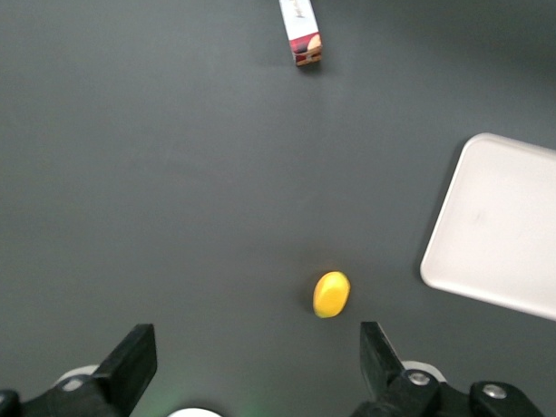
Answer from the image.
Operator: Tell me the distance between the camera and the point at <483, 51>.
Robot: about 54.3 cm
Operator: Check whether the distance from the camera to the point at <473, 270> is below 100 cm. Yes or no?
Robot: yes
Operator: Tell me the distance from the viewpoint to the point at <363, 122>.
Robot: about 56.9 cm
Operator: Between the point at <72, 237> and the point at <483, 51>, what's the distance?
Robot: about 75.0 cm
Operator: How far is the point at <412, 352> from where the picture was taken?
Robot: about 63.9 cm
